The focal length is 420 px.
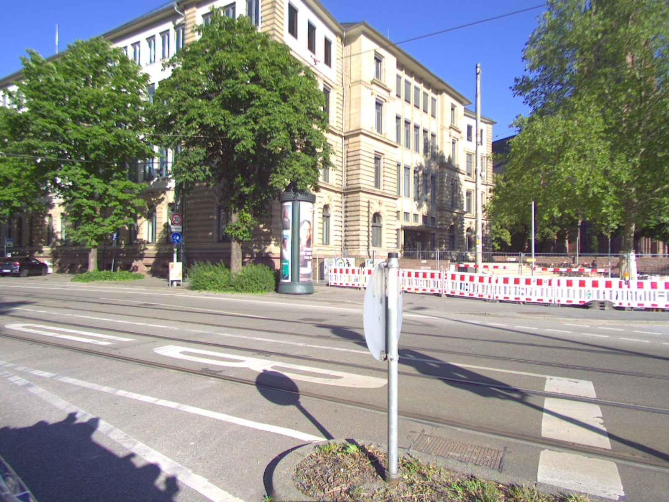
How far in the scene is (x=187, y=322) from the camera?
987 cm

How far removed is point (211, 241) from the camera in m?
27.8

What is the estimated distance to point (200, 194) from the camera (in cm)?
2837

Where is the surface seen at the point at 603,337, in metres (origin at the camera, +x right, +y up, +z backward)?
(5.40, -1.69, -8.60)

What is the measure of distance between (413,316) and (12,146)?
854 inches

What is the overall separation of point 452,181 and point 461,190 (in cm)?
210

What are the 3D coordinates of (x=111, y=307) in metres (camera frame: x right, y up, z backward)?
(-6.92, -1.71, -12.72)

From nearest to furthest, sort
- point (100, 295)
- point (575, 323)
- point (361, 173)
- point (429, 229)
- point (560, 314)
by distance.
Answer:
point (575, 323) < point (560, 314) < point (100, 295) < point (361, 173) < point (429, 229)

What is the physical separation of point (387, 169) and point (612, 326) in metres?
26.7

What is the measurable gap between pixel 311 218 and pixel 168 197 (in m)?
16.3

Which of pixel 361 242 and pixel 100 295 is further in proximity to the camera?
pixel 361 242

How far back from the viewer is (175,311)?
1203 centimetres

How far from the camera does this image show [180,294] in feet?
63.7

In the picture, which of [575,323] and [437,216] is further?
[437,216]

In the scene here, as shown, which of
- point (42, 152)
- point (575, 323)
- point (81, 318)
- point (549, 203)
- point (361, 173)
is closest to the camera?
point (81, 318)

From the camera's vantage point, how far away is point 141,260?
103 feet

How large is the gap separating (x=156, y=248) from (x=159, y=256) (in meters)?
0.97

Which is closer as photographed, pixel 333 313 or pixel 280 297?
pixel 333 313

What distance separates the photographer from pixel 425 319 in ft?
36.9

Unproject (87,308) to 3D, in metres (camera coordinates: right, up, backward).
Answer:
(-7.51, -1.69, -12.43)

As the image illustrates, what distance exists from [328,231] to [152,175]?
18.4 metres

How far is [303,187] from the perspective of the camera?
1764cm

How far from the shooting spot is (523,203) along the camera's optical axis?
96.1ft
